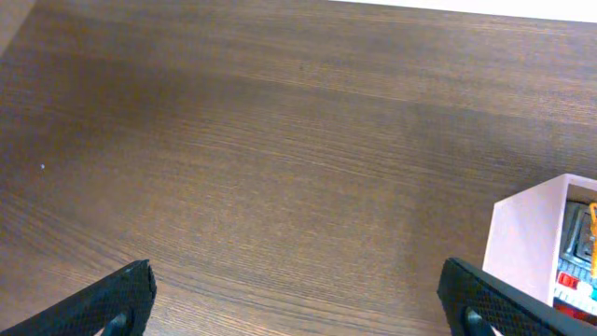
The distance between the lens and pixel column 561, row 284 is 22.3 cm.
Pixel column 460, row 209 has a depth from the camera of 31.7 cm.
The depth of pixel column 254, row 224 is 33.7 cm.
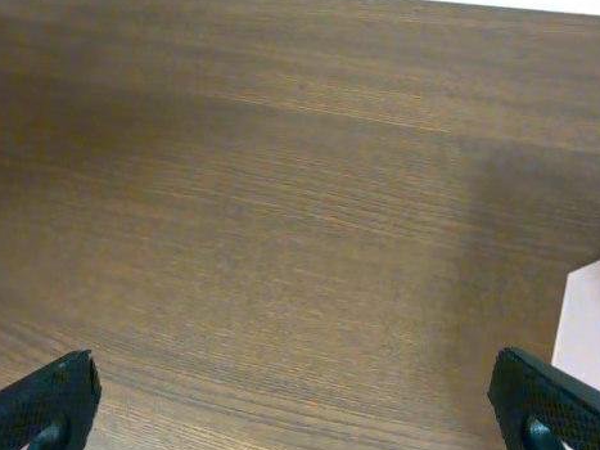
The distance between the lens and pixel column 329, row 315 is 32.5 cm.
Pixel column 270, row 76 has a depth from the camera of 40.7 cm.
The depth of pixel column 274, row 265 is 34.3 cm.
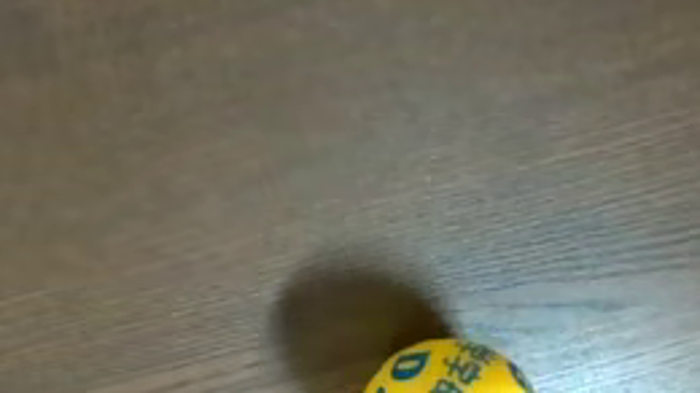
The distance between the lens and pixel column 144, row 318 is 31.4 cm.
Pixel column 483, row 6 has a depth from the camera of 33.1 cm.
The depth of pixel column 620, row 152 is 35.2 cm.
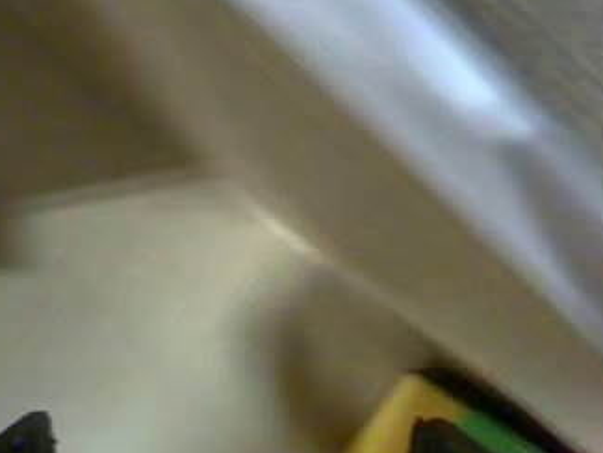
The distance between the lens and pixel column 218, row 181 is 13.1 cm.
Pixel column 442, row 335 has a depth from the camera of 14.9 cm.
The depth of pixel column 225, row 435 is 13.7 cm.
